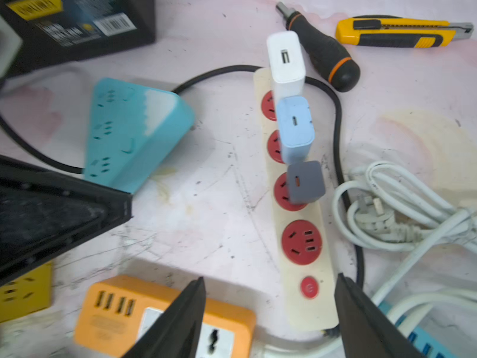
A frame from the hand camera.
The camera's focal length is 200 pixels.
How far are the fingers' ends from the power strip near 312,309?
0.103m
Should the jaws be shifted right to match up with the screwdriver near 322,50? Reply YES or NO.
YES
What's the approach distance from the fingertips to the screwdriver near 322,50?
0.207m
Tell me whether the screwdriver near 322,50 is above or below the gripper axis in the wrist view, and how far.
0.105m up
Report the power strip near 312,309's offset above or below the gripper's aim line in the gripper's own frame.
0.085m down
